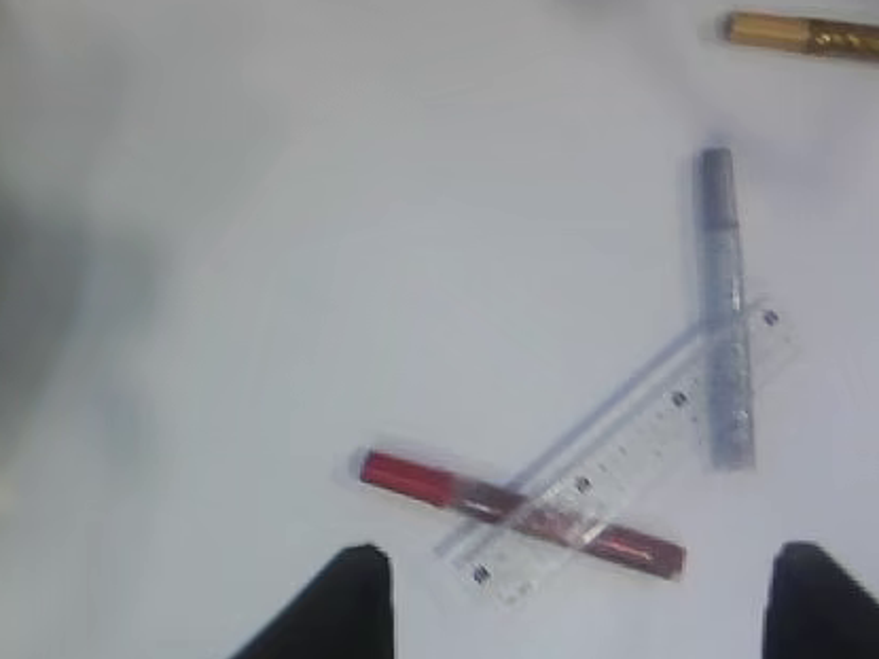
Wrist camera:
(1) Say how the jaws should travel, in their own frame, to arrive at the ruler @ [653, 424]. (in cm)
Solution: 3.1 right, then 10.5 down, then 27.0 forward
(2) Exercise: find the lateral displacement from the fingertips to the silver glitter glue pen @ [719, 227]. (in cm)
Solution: 5.6 right
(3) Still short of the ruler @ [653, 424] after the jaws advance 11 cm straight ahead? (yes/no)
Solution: Yes.
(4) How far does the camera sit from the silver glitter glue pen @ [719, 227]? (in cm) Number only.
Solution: 40.8
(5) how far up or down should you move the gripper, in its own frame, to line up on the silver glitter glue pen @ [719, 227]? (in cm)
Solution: 3.2 down
